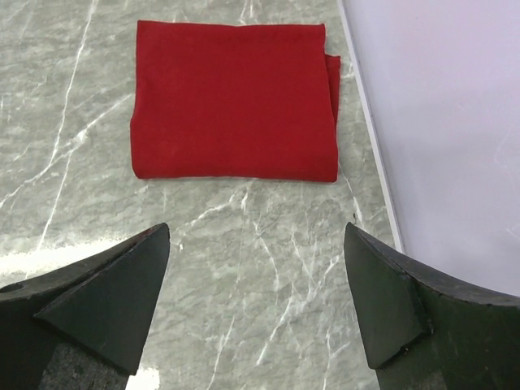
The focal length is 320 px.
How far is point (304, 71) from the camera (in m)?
0.415
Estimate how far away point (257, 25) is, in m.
0.420
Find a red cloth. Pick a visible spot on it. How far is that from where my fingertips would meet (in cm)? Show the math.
Where the fingertips would meet: pixel (255, 233), depth ≈ 14.9 cm
Red cloth: pixel (236, 101), depth ≈ 39.2 cm
Ahead = object depth − fingertip depth = 39.2 − 14.9 = 24.3 cm
Right of the fingertips ≈ -3.2 cm
Down from the fingertips ≈ -13.2 cm
Distance = √(ahead² + right² + down²) = √(24.3² + (-3.2)² + (-13.2)²) = 27.8 cm
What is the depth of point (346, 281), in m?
0.383
